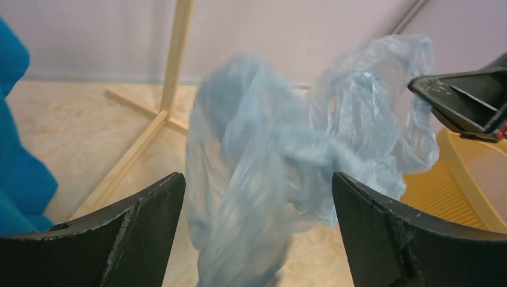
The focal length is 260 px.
Q1. how much further does the gripper need to advance to be level with the trash bag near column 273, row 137
A1. 3.5cm.

Q2. pointing line of jaws within 2.4cm of the trash bag
A2. Yes.

